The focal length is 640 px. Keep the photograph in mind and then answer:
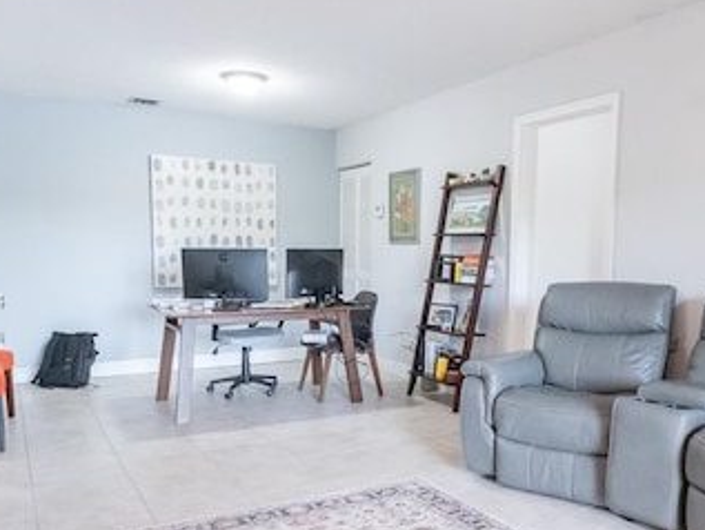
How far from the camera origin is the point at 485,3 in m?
3.31

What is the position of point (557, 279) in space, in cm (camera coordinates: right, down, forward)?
(153, 11, 460)

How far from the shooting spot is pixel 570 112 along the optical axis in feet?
13.0

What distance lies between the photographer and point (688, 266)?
322cm

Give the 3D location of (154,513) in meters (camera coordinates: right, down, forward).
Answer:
(-0.83, 1.06, 2.80)

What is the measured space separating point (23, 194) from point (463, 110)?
3.69 meters

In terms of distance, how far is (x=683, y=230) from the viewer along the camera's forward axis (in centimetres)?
324

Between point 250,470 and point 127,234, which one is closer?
point 250,470

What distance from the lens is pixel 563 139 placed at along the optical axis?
456 cm

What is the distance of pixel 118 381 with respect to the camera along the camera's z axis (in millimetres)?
5671

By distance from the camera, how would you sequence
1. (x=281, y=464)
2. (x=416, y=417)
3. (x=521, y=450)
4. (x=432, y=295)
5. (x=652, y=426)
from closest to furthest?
(x=652, y=426) < (x=521, y=450) < (x=281, y=464) < (x=416, y=417) < (x=432, y=295)

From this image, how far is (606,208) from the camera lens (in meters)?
4.31

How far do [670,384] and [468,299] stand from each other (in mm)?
2421

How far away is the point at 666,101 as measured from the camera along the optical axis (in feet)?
11.0

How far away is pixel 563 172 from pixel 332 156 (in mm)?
2946

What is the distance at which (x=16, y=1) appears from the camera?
357 cm

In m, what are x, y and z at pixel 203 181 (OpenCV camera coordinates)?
(-1.36, -0.77, 6.33)

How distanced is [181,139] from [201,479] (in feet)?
12.7

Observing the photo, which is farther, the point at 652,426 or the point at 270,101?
the point at 270,101

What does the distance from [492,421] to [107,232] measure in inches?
167

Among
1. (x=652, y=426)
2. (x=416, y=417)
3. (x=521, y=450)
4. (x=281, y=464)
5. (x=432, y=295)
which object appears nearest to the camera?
(x=652, y=426)

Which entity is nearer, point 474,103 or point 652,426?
point 652,426

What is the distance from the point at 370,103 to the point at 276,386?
2.53 metres
